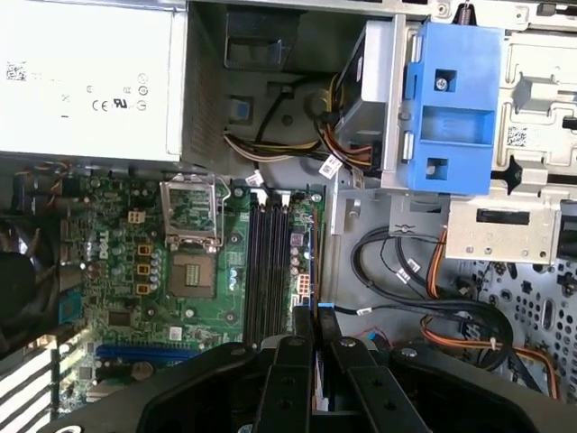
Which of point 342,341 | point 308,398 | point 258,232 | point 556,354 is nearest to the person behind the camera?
point 308,398

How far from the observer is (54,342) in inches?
12.47

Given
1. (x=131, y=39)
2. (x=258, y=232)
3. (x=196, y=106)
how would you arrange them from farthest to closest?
(x=258, y=232) > (x=196, y=106) > (x=131, y=39)

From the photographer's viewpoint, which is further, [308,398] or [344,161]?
[344,161]

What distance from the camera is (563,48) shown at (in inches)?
7.26

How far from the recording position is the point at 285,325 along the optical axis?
0.337 metres

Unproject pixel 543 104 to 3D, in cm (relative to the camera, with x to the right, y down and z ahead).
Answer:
(13.2, -6.0, 18.3)

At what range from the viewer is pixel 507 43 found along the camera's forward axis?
0.182 m

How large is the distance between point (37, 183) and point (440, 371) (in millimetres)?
303

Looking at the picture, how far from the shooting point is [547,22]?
18.0 cm

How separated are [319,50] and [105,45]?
0.142m

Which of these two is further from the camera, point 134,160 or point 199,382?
point 134,160

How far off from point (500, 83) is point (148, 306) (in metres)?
0.327

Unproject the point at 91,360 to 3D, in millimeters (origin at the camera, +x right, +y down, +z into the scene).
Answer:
(-191, 135, 341)

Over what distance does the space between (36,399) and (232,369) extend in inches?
12.84

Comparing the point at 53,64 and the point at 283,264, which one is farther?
the point at 283,264

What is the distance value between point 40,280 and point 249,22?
0.237m

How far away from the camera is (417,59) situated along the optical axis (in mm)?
179

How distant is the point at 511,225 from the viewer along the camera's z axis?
0.623ft

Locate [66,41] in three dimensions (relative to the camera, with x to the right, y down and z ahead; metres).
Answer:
(-0.114, -0.092, 0.181)

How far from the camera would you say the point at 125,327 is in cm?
34.0

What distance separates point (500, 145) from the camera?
187mm
